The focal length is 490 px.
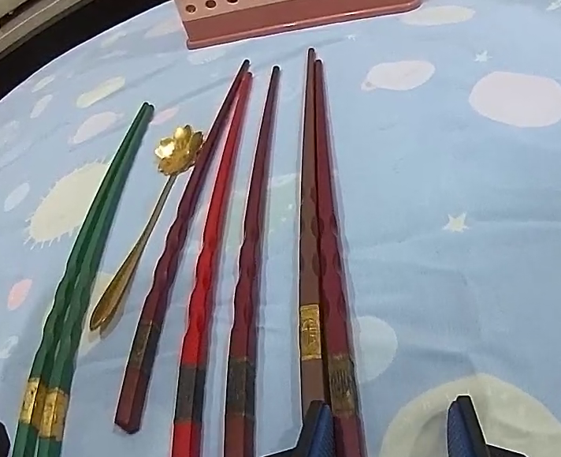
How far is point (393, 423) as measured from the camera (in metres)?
0.12

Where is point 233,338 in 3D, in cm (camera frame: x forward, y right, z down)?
(15.6, -1.6, 3.5)

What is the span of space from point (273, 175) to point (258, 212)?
0.079 ft

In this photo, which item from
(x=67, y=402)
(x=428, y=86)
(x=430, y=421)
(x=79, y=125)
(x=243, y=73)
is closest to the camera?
(x=430, y=421)

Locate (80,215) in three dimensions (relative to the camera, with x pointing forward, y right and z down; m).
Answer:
(0.252, -0.110, -0.010)

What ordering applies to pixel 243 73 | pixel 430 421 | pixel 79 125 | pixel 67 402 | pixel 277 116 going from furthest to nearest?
pixel 79 125, pixel 243 73, pixel 277 116, pixel 67 402, pixel 430 421

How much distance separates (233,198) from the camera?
0.21 meters

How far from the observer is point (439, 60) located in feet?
0.81

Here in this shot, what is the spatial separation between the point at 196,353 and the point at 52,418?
65 mm

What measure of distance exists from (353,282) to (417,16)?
22.0cm

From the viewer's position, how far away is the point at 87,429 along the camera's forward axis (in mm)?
155

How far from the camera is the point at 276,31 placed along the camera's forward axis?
346 mm

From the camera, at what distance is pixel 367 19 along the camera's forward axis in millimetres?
311

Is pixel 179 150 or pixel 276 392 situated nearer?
pixel 276 392

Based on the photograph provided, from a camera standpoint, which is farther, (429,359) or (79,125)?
(79,125)

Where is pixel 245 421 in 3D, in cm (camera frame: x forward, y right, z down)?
(13.3, -1.2, 5.4)

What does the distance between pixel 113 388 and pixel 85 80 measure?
34.4 centimetres

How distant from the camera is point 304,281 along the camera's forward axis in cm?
16.4

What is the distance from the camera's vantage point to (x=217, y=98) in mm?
289

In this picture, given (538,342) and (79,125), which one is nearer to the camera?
(538,342)

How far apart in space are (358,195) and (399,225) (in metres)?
0.02

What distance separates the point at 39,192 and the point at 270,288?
0.665 feet

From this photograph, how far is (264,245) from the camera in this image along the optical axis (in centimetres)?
18.6
